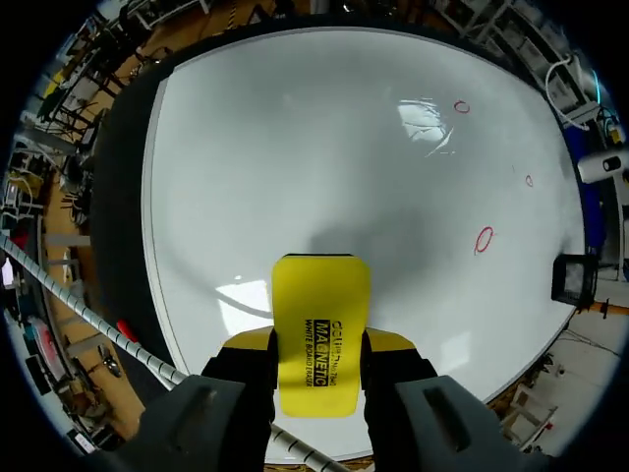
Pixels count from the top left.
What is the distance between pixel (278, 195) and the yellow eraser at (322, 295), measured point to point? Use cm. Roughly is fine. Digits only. 10
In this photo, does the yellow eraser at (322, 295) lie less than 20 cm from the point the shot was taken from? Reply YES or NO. YES
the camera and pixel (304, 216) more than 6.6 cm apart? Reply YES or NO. YES
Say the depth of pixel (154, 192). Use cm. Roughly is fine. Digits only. 16
